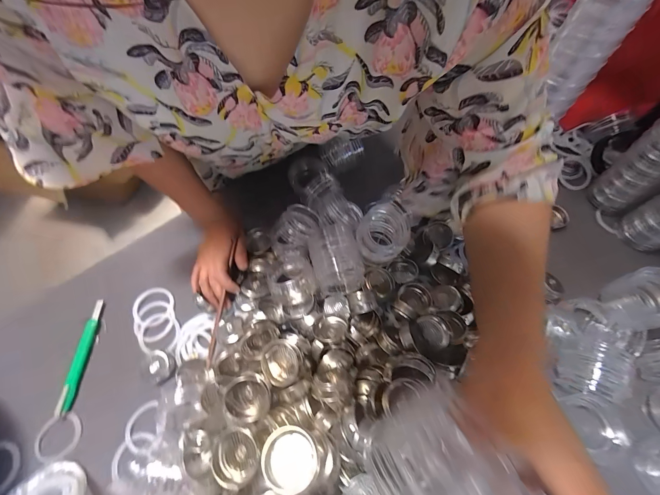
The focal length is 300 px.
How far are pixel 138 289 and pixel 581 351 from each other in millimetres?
624

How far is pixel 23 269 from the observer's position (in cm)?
114.2

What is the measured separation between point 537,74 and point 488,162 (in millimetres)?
74

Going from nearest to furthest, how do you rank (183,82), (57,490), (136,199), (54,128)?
1. (183,82)
2. (54,128)
3. (57,490)
4. (136,199)

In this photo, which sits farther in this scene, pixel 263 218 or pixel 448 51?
pixel 263 218

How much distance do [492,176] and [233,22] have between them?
9.62 inches

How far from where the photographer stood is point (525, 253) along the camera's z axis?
242mm

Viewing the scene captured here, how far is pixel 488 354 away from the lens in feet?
0.756

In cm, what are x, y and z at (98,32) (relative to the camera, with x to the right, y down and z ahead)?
(-15.4, -14.4, 19.8)

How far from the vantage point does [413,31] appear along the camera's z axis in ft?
0.667

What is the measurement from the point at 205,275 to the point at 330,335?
0.206 metres

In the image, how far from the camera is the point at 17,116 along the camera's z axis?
0.268 m

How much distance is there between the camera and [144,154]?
340 mm

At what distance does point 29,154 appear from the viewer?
291mm

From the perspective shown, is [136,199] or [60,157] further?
[136,199]

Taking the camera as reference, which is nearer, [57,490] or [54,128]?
[54,128]

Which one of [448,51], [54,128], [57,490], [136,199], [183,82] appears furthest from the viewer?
[136,199]

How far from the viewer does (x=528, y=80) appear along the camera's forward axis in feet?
0.721

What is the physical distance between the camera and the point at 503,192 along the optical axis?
0.264m

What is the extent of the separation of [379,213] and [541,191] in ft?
0.658

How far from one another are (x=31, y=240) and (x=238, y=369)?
1387 millimetres

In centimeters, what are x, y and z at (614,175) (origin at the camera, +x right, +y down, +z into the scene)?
(44.2, -11.2, 46.0)

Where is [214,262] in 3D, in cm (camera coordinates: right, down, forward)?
(-16.6, 2.2, 42.6)
